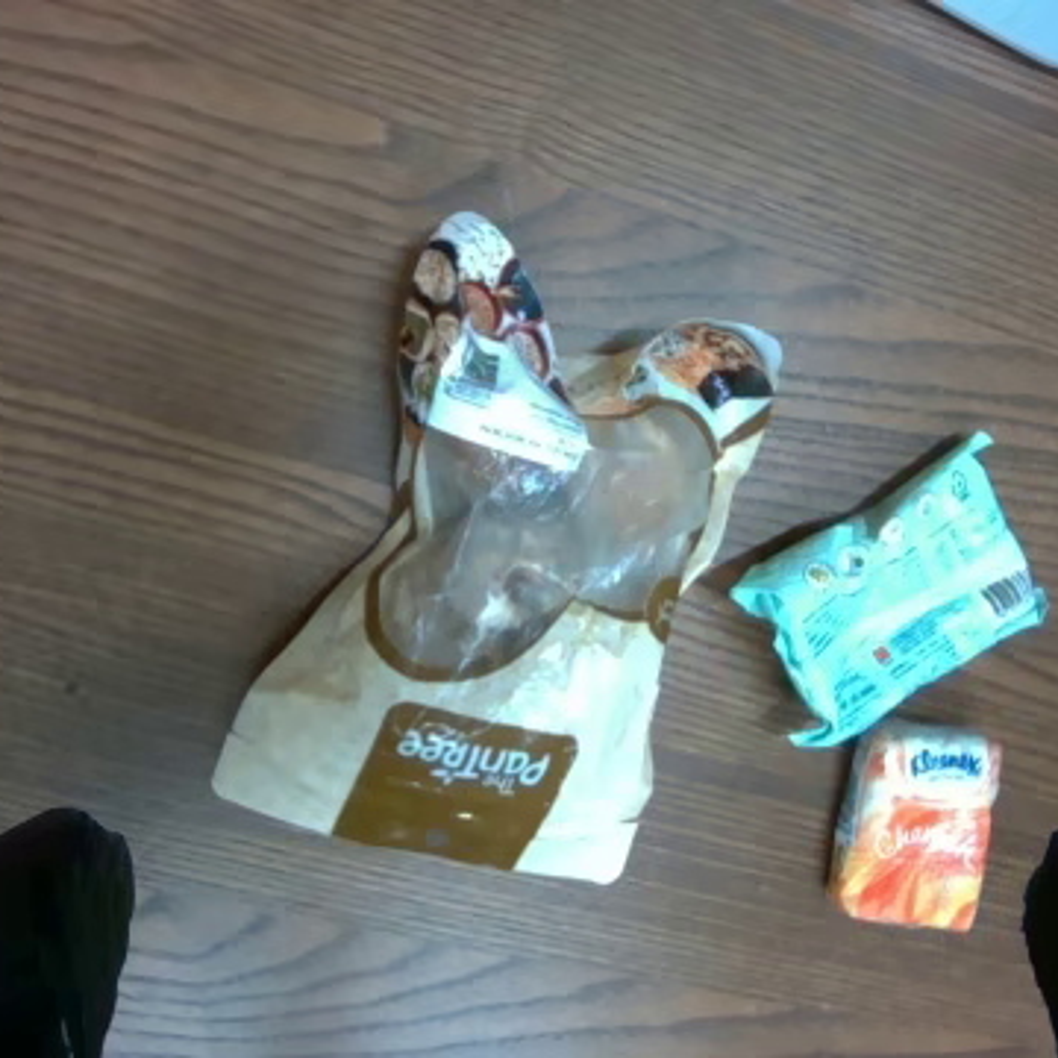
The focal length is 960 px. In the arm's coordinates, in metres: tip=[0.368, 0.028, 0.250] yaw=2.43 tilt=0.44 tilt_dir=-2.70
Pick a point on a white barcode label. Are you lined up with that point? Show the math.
White barcode label: at (492, 407)
Where the gripper would land: (439, 598)
Offset right in the picture ≈ 0.014 m
Offset up in the picture ≈ 0.061 m
Picture right, in the arm's axes = (cos(yaw), sin(yaw)) = (cos(2.43), sin(2.43)) = (-0.757, 0.653)
Picture up, in the arm's axes = (-sin(yaw), cos(yaw)) = (-0.653, -0.757)
Move = offset right × picture right + offset up × picture up = 0.014 × (-0.757, 0.653) + 0.061 × (-0.653, -0.757) = (-0.050, -0.037) m
Target = tip + move = (0.368, 0.028) + (-0.050, -0.037) = (0.318, -0.009) m
Distance to move = √((-0.050)² + (-0.037)²) = 0.062 m
Lined up (within 0.02 m)? 0.062 ≥ 0.02, so no
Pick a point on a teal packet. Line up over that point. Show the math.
Teal packet: at (897, 592)
Where the gripper would land: (439, 598)
Offset right in the picture ≈ 0.168 m
Offset up in the picture ≈ 0.000 m
Picture right, in the arm's axes = (cos(yaw), sin(yaw)) = (cos(2.43), sin(2.43)) = (-0.757, 0.653)
Picture up, in the arm's axes = (-sin(yaw), cos(yaw)) = (-0.653, -0.757)
Move = offset right × picture right + offset up × picture up = 0.168 × (-0.757, 0.653) + 0.000 × (-0.653, -0.757) = (-0.127, 0.110) m
Target = tip + move = (0.368, 0.028) + (-0.127, 0.110) = (0.241, 0.138) m
Distance to move = √((-0.127)² + 0.110²) = 0.168 m
Lined up already (within 0.02 m)? 0.168 ≥ 0.02, so no
